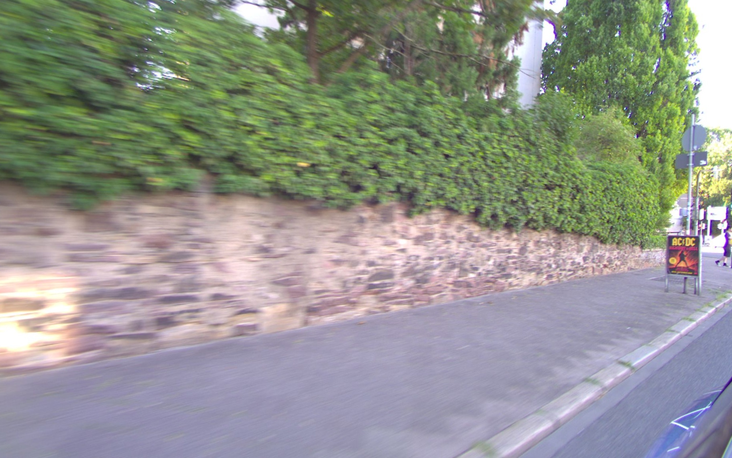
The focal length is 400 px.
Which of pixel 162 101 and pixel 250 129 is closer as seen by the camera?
pixel 162 101

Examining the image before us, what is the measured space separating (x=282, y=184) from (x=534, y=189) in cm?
549

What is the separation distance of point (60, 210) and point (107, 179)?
0.45 meters

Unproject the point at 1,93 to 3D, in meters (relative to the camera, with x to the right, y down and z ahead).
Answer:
(-2.77, -0.99, 3.00)

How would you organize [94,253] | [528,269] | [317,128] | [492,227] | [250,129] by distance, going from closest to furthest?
[94,253]
[250,129]
[317,128]
[492,227]
[528,269]

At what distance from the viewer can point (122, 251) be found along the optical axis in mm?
3699

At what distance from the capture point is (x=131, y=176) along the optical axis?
3.67 metres

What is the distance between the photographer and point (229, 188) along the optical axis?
13.7ft

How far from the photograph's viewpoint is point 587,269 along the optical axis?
34.3 feet

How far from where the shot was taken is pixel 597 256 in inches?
421

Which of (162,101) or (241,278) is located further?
(241,278)

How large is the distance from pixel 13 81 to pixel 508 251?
7634 mm

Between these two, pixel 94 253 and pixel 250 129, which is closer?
pixel 94 253

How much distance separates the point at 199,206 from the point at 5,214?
1505 mm

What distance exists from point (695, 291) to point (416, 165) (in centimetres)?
758

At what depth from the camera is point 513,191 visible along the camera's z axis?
294 inches

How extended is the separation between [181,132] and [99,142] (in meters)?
0.66

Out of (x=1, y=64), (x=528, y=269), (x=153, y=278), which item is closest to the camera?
(x=1, y=64)

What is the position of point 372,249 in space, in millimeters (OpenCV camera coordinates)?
(100, 278, 5693)

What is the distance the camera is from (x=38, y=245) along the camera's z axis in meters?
3.31

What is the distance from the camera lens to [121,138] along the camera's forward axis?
346 cm

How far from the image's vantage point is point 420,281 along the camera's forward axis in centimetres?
640

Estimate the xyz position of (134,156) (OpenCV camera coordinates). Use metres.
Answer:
(-2.05, -0.62, 3.50)
